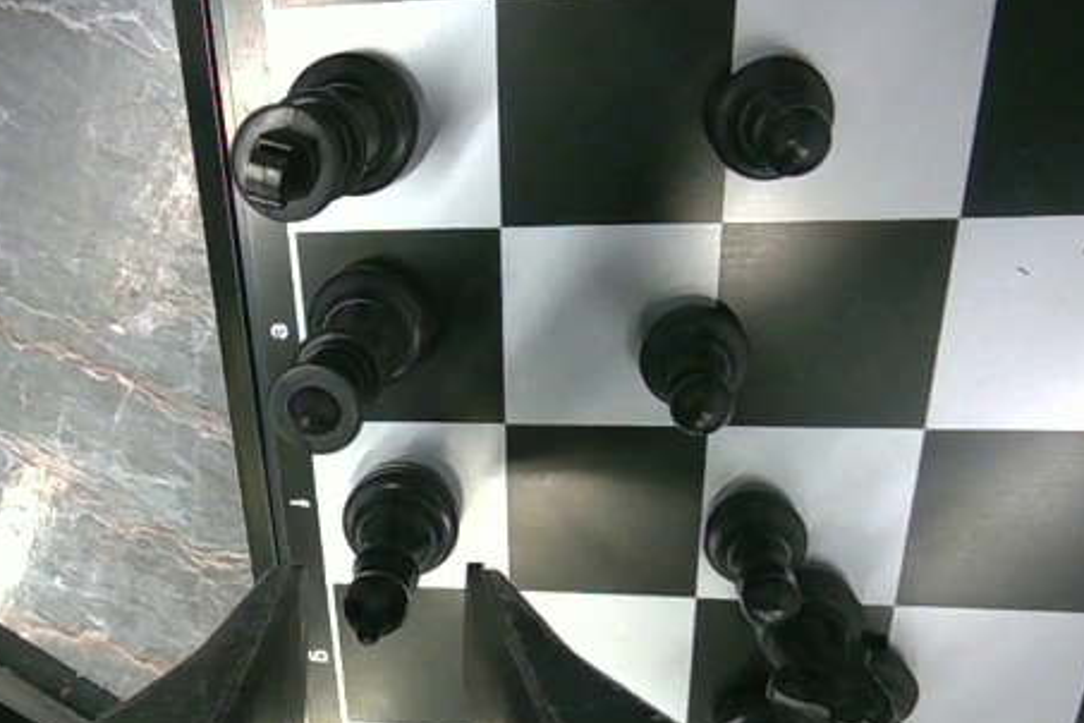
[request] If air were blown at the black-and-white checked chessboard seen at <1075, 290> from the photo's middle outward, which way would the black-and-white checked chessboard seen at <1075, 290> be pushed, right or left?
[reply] Right
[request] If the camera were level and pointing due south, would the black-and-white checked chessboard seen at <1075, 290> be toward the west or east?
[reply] West
